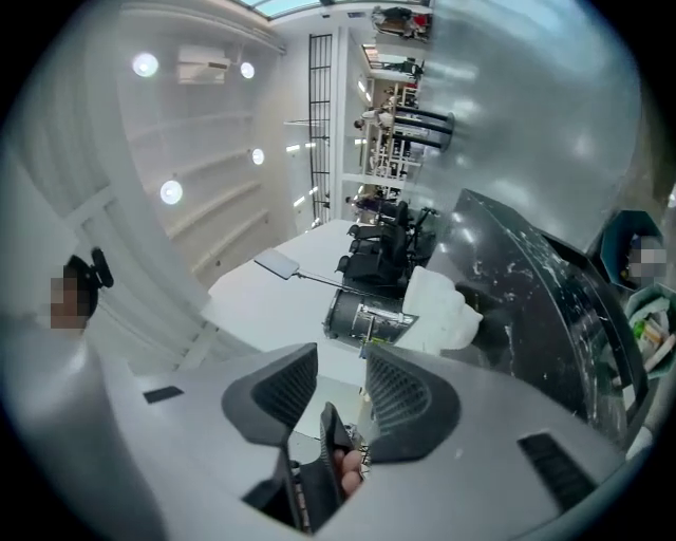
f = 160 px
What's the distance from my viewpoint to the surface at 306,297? about 2.25 m
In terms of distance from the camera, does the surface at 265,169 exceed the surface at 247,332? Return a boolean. true
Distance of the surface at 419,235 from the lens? about 2.40 m
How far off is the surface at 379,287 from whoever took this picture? about 2.28 m
